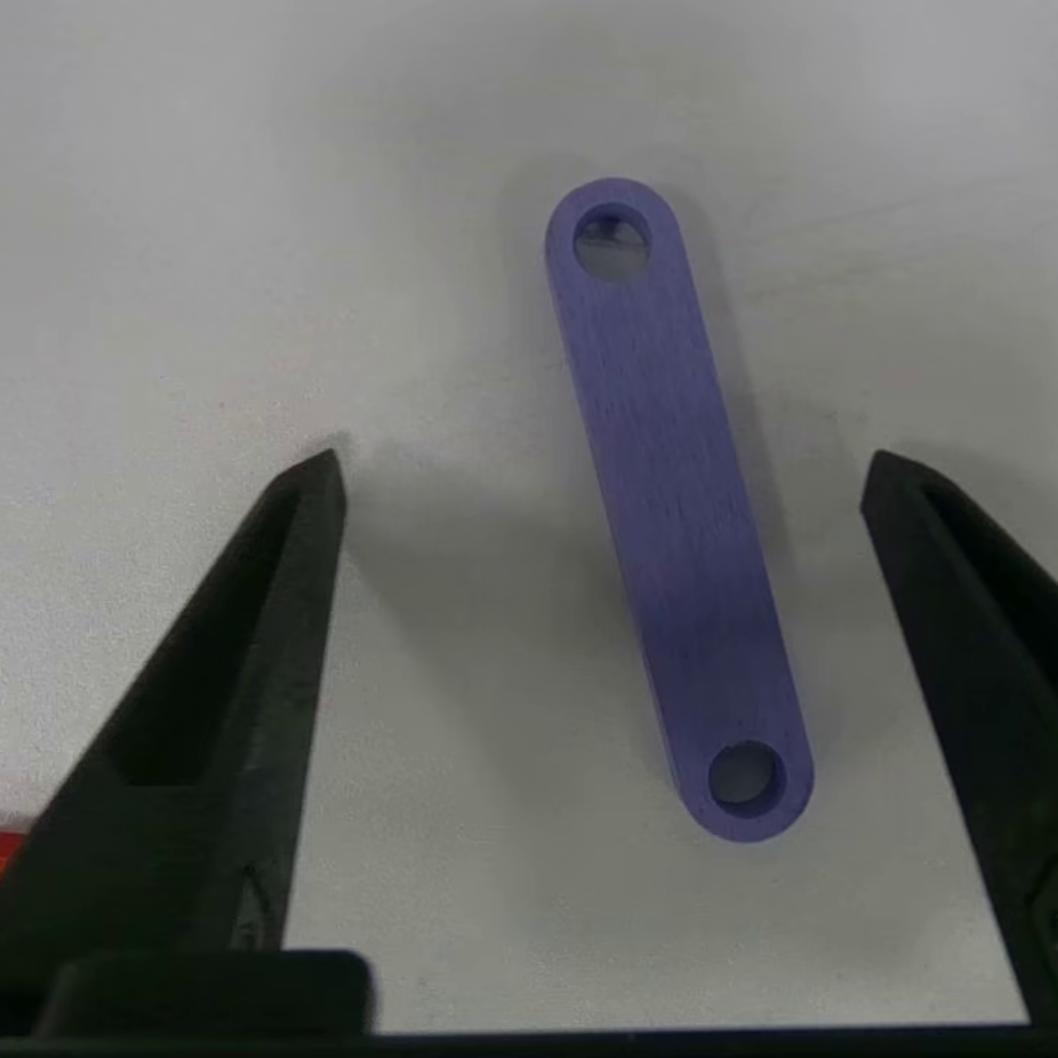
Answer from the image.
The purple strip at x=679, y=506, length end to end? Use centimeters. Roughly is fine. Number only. 9
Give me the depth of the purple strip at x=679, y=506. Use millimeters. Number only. 124
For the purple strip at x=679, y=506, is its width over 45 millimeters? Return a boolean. false
